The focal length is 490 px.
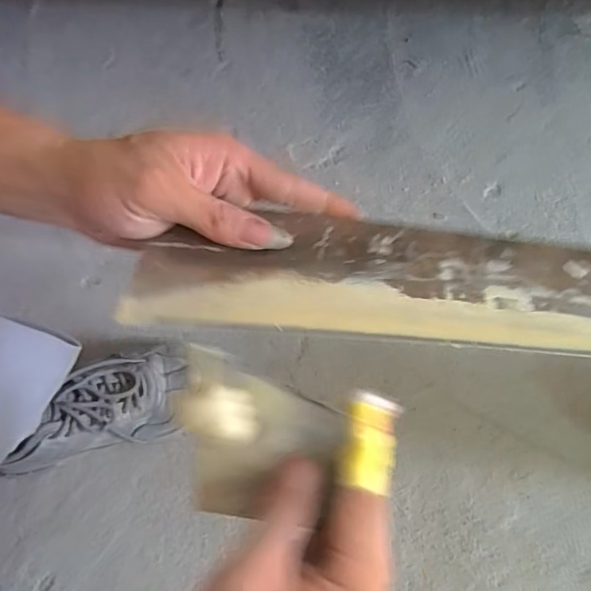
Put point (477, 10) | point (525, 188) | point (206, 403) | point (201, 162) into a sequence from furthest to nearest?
point (477, 10) > point (525, 188) > point (201, 162) > point (206, 403)

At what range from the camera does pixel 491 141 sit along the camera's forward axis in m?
0.638

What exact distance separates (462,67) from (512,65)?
7.2 centimetres

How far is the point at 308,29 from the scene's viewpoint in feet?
2.335

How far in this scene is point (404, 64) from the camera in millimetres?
686

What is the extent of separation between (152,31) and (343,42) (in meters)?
0.253

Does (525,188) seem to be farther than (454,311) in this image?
Yes

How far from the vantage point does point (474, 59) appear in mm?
670

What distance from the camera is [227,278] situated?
267mm

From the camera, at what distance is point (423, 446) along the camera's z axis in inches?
20.66

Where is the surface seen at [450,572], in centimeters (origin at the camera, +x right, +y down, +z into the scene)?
(16.6, 29.4, 47.8)

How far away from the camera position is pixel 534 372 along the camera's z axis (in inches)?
20.63

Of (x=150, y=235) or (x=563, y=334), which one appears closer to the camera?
(x=563, y=334)

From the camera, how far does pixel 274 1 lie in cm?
73.1

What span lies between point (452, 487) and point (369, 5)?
644mm

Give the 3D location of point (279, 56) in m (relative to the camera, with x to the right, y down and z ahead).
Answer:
(-0.009, -0.314, 0.706)

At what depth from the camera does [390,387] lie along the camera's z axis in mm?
548

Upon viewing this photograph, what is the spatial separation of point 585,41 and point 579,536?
0.667m

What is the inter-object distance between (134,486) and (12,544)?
12.8 cm

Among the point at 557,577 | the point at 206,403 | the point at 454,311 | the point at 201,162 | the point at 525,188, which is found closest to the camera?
the point at 206,403

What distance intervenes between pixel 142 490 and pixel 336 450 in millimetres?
399

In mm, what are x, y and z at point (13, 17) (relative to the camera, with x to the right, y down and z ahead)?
(-337, -345, 746)
